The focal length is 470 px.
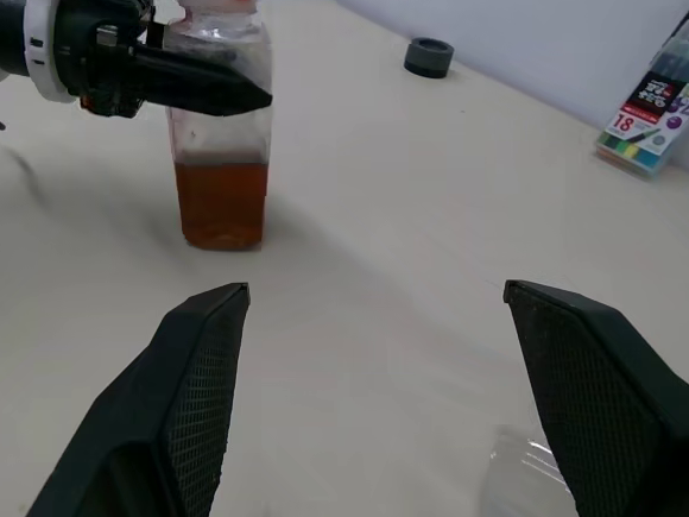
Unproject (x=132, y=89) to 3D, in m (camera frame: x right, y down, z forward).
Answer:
(-0.108, -0.086, 0.234)

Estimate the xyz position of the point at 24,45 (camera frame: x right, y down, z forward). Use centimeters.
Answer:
(-15.7, -10.4, 22.1)

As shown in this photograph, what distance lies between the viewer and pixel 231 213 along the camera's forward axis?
293 mm

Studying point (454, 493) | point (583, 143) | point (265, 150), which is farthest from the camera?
point (583, 143)

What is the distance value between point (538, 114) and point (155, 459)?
0.664 meters

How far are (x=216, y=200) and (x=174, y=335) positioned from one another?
0.738 feet

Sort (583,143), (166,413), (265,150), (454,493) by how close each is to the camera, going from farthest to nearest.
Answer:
(583,143)
(265,150)
(454,493)
(166,413)

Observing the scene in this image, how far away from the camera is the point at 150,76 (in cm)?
22.8

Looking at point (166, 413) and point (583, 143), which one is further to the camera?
point (583, 143)

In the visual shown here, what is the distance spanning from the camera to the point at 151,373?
6.5cm

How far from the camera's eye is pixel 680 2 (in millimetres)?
529

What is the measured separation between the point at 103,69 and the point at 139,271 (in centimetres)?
11.3

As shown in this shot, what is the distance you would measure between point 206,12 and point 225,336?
0.211m

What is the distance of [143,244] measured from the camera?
295 mm

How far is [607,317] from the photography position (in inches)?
3.00

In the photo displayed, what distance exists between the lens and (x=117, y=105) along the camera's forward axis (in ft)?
0.801

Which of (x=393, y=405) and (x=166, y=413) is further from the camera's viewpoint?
(x=393, y=405)

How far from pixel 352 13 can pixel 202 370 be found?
895 mm

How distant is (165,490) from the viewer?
0.197 feet

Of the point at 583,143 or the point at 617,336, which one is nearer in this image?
the point at 617,336

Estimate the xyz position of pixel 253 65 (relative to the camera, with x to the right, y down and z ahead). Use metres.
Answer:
(-0.048, -0.101, 0.243)

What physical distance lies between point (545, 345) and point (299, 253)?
24.2 cm

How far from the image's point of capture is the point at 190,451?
0.214 ft
